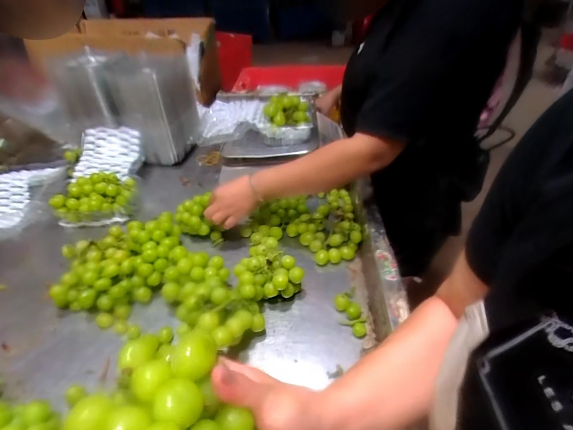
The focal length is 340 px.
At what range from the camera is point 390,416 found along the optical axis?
0.273 m

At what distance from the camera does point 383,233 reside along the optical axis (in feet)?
2.041

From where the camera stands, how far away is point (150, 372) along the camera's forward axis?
20.9cm

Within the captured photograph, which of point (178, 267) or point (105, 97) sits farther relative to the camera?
point (105, 97)

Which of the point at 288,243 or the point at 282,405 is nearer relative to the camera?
the point at 282,405

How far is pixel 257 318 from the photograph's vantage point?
53.5 cm

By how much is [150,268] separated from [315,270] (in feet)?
1.023

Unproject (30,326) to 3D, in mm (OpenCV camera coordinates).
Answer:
(-459, 200, 603)

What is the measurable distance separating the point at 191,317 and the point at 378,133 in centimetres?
41.4

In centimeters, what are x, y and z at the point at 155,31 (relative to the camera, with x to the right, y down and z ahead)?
(-50.6, -71.0, 130.8)

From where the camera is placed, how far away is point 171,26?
1.235 metres

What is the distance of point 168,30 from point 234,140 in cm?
74.5

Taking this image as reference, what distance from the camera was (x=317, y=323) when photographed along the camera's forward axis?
0.566 metres

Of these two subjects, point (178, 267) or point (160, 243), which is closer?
point (178, 267)

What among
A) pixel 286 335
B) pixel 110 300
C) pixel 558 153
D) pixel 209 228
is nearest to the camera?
pixel 558 153

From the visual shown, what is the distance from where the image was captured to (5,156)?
3.529 ft

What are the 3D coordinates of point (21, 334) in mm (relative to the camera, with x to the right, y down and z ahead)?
(-462, 208, 588)

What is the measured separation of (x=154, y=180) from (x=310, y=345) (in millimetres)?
632

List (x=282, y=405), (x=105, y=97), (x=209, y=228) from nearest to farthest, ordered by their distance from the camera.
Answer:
(x=282, y=405) → (x=209, y=228) → (x=105, y=97)

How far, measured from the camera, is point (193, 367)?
0.690 ft

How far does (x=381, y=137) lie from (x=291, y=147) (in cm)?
32.6

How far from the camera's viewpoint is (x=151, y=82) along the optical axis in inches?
32.59

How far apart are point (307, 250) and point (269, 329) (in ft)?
0.651
